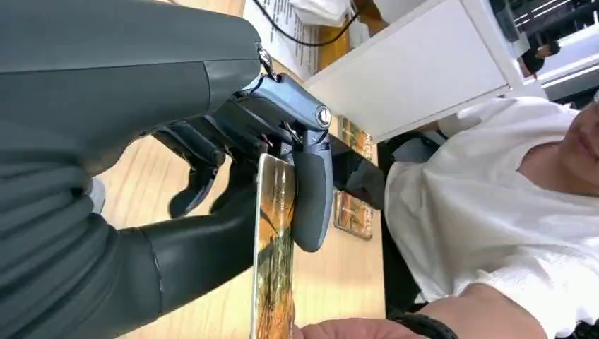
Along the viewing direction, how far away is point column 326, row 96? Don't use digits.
Forty-six centimetres
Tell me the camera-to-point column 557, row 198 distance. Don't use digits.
Forty-eight centimetres
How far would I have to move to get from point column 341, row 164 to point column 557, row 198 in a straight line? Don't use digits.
Thirty-six centimetres
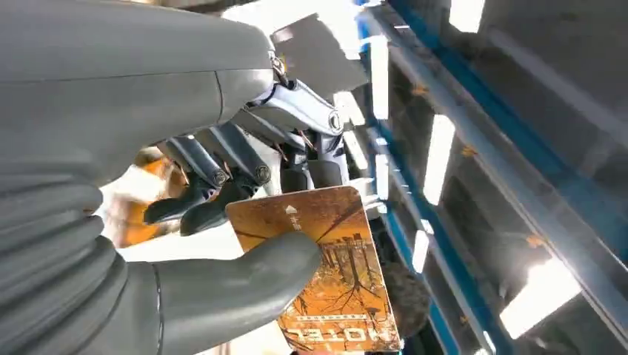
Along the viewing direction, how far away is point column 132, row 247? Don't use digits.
Forty-eight centimetres
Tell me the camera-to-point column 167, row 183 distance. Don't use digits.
Sixty-one centimetres
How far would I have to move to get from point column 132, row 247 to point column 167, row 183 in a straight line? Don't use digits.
Seventeen centimetres
